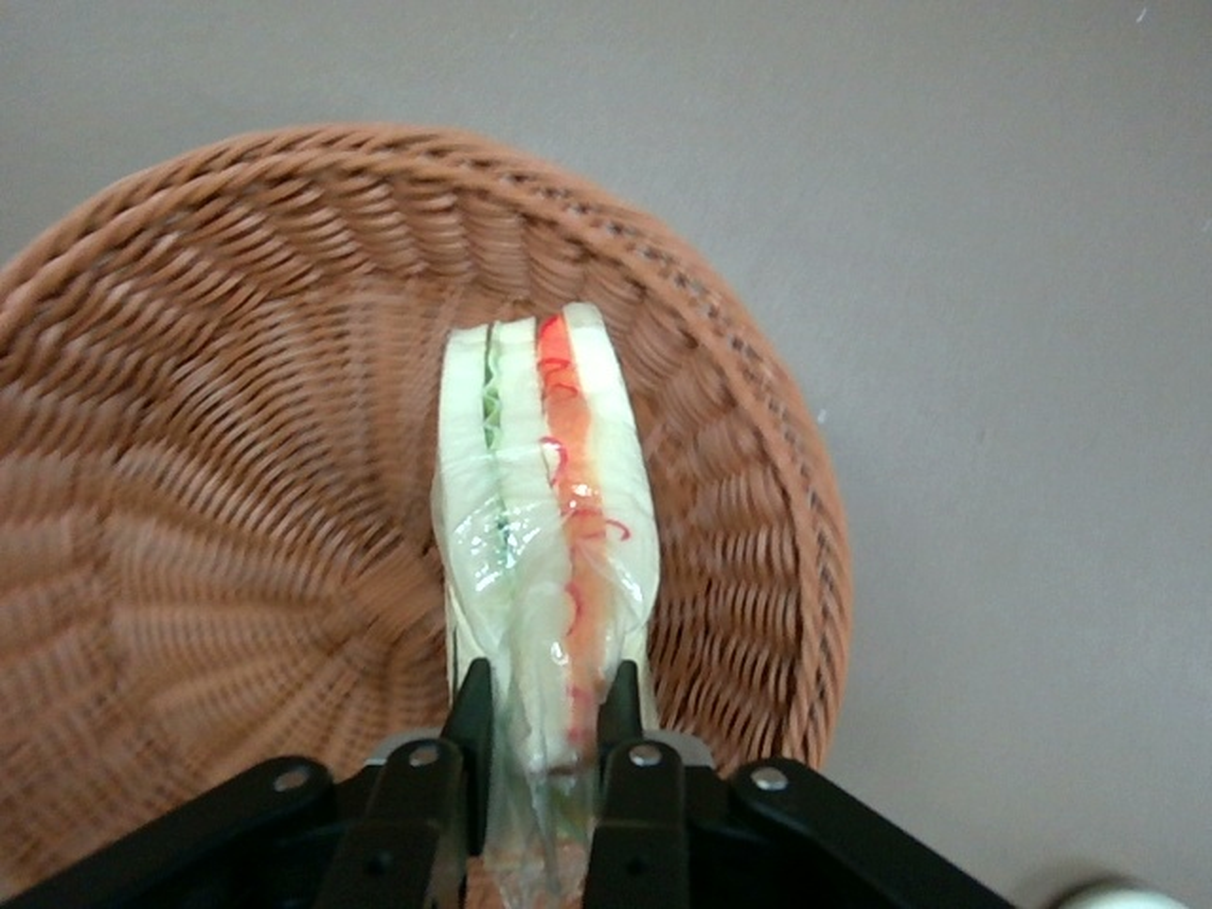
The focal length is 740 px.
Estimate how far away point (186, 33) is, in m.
0.258
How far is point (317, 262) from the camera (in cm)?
24.6
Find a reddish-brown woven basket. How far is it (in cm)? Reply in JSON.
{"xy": [209, 436], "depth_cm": 25.8}
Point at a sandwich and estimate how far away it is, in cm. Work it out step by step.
Position in the image: (540, 540)
Edge pixels: (447, 616), (655, 597)
Size in the image = √((655 − 447)² + (616 − 597)²) = 209 px
Real size ≈ 4.4 cm
Depth = focal length × real size / size in the image = 740 × 4.4 / 209 = 15.6 cm
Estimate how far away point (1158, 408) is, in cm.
27.9
